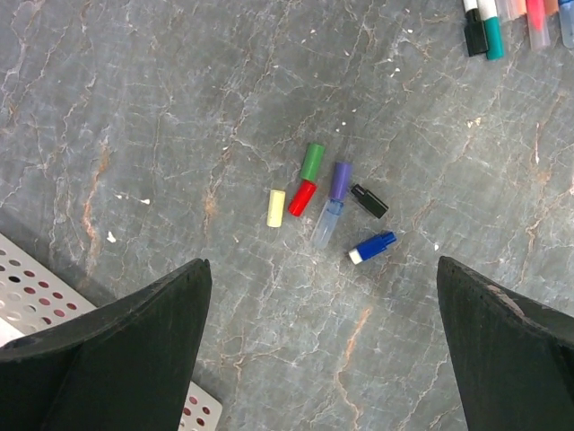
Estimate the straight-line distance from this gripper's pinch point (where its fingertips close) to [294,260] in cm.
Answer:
19.7

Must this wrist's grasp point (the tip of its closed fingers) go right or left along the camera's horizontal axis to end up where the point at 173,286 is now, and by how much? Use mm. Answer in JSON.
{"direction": "left", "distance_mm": 46}

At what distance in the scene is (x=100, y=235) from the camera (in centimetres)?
36.5

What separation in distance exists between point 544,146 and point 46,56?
16.68 inches

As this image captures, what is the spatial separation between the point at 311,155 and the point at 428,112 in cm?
10.3

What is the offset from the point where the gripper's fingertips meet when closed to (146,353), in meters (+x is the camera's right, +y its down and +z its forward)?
(-0.048, 0.015, -0.049)

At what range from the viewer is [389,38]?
0.304 meters

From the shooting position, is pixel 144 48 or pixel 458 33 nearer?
pixel 458 33

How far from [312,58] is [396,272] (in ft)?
0.637

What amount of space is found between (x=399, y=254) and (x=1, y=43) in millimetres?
380

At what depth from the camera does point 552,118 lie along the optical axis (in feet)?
0.971

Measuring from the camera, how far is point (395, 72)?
1.010ft

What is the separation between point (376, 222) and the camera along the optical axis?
12.94 inches

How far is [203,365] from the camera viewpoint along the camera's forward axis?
372mm

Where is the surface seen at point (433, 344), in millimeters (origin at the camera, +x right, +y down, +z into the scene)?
(133, 117, 339)

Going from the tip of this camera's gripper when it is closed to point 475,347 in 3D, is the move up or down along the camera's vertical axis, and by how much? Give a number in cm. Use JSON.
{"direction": "down", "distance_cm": 1.8}

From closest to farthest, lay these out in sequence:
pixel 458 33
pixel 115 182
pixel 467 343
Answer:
1. pixel 467 343
2. pixel 458 33
3. pixel 115 182

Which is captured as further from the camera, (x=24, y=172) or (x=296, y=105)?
(x=24, y=172)

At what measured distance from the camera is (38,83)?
0.350 meters

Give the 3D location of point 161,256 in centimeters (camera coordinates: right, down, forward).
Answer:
(-11.1, 3.7, 36.0)

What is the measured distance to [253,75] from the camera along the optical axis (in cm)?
32.4

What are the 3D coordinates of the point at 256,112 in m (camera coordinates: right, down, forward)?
(-0.025, -0.086, 0.329)

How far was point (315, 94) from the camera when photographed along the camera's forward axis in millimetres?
320

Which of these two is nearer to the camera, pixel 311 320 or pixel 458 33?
pixel 458 33

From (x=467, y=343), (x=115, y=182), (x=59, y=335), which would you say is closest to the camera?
(x=59, y=335)

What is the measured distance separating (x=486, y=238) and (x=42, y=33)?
1.351 feet

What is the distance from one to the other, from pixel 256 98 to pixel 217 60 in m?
0.044
